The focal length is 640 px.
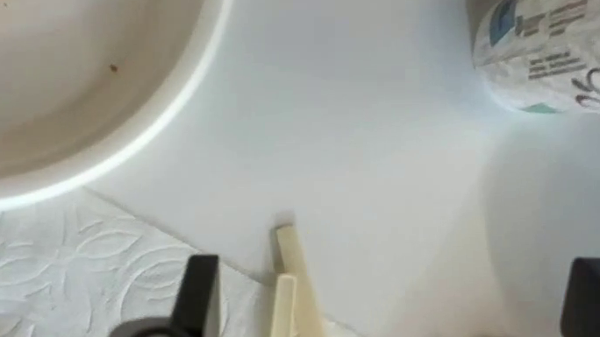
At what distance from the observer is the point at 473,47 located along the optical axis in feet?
1.077

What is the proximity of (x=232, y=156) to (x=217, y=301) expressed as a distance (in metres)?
0.152

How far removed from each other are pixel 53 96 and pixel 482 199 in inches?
8.24

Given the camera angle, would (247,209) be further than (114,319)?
Yes

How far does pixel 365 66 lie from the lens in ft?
1.018

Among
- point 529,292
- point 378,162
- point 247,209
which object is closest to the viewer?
point 247,209

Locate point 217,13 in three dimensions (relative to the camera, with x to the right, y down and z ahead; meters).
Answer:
(-0.034, -0.063, 0.267)

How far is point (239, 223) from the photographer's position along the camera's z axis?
0.951 ft

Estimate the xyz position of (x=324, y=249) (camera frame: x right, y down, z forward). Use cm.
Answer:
(1.1, 3.8, 30.2)

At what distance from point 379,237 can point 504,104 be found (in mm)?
91

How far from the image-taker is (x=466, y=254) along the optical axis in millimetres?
326

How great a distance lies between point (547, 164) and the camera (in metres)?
0.342

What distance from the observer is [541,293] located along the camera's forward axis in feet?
1.115

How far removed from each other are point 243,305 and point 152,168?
0.075 m

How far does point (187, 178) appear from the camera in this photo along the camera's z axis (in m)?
0.282

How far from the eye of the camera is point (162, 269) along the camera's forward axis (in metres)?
0.278

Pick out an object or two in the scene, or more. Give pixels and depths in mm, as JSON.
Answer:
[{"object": "white embossed paper napkin", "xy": [28, 273], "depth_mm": 260}]

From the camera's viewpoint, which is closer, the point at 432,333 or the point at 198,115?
the point at 198,115
